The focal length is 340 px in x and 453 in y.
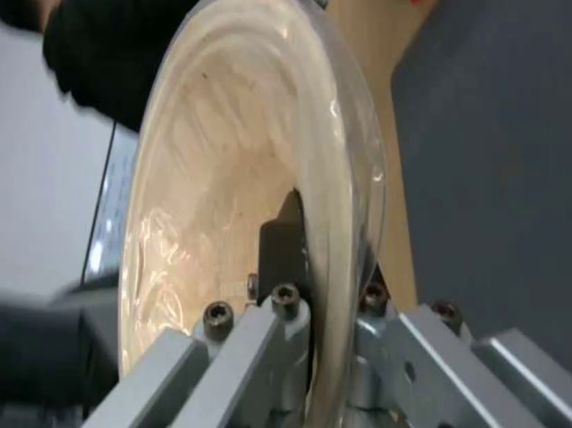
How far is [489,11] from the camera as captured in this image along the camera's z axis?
13.24 inches

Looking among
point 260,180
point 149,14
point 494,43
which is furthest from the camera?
point 149,14

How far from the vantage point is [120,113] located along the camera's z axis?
2.935 ft

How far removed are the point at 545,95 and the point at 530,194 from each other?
61mm

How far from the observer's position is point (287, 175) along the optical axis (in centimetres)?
16.2

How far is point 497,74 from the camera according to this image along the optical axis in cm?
32.4

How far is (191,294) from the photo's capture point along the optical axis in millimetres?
182

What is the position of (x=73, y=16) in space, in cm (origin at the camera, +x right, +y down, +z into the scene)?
(-52.7, -36.8, 80.8)

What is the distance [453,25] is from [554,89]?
0.143 m

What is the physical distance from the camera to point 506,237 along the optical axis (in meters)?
0.294

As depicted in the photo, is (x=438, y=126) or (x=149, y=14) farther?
(x=149, y=14)

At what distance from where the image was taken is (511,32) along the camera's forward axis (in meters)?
0.312

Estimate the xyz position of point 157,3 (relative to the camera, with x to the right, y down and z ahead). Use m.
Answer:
(-0.315, -0.387, 0.809)

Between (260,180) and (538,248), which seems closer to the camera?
(260,180)

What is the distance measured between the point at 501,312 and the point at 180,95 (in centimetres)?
28.8

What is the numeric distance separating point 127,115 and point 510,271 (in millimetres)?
906

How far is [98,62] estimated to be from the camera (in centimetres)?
83.9

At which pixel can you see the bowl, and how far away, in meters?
[236, 174], 0.178 meters
